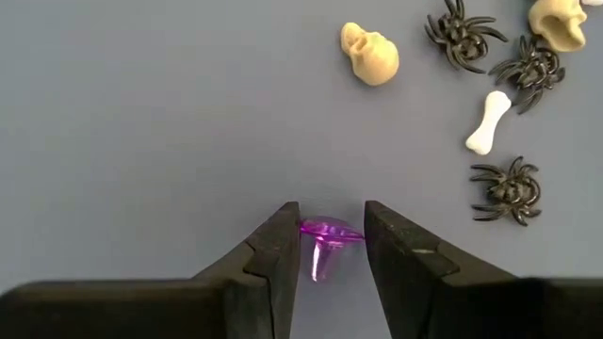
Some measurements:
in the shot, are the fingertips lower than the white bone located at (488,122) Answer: Yes.
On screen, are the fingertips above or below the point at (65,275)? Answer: In the image, the fingertips are above the point at (65,275).
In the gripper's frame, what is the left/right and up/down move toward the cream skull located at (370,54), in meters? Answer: Move 0.013 m to the right and 0.055 m up.
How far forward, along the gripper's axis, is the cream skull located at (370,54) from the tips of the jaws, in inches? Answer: Around 0.6 in to go.
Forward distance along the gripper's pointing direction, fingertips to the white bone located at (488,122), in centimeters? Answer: 2.1 cm or so.
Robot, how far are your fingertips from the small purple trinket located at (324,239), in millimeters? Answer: The gap is 7 mm.
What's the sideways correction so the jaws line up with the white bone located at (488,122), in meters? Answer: 0.062 m to the right, more or less.
